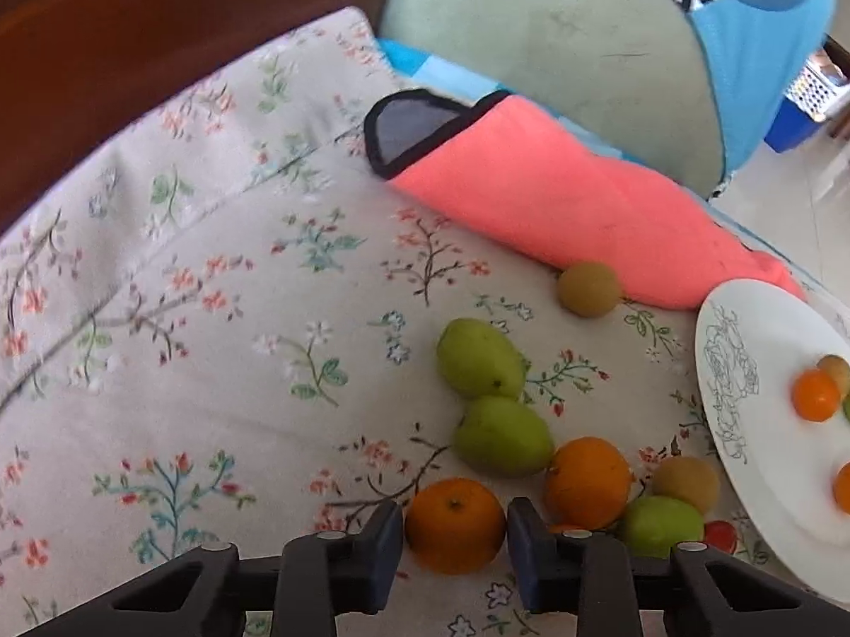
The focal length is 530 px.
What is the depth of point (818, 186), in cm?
138.0
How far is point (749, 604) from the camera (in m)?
0.077
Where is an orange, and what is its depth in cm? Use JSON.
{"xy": [455, 524], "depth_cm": 13.7}
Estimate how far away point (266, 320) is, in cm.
19.9
